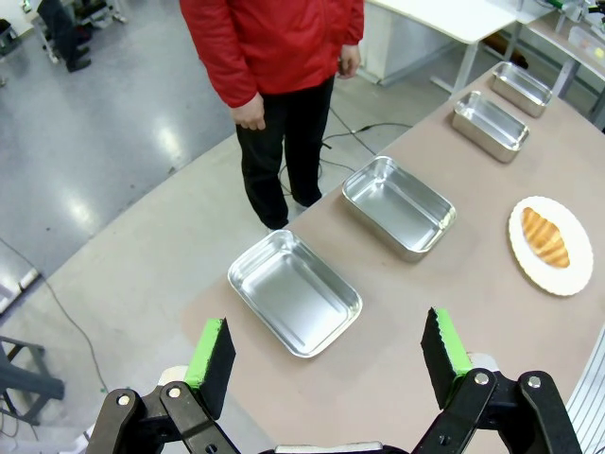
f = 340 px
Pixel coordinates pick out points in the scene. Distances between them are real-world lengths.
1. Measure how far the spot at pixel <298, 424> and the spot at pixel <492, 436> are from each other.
Measured point to point, the spot at pixel <298, 424> and the spot at pixel <492, 436> are 11.9 inches apart.
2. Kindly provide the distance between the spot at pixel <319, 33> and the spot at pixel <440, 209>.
The spot at pixel <319, 33> and the spot at pixel <440, 209> are 19.6 inches apart.
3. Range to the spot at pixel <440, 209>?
Measured from the camera, the spot at pixel <440, 209> is 22.8 inches away.
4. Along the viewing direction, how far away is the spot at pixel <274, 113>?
The estimated depth of the spot at pixel <274, 113> from the camera is 37.3 inches.
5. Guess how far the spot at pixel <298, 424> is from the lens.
Along the camera's viewing axis, the spot at pixel <298, 424> is 17.2 inches out.
